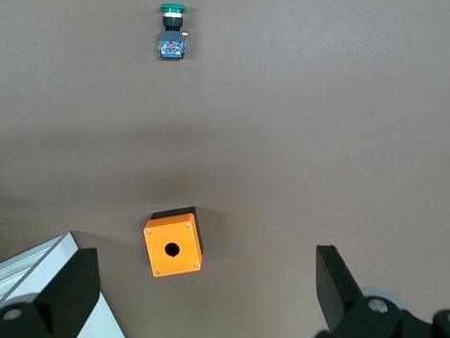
Toward the orange box at pixel (170, 232), the green cap at pixel (168, 7) must move in the image in this vertical direction: down.
To line up with the gripper, the green cap at pixel (168, 7) must be moved to the right in this image.
Best lateral move for the gripper to line up with the orange box at pixel (170, 232): left.
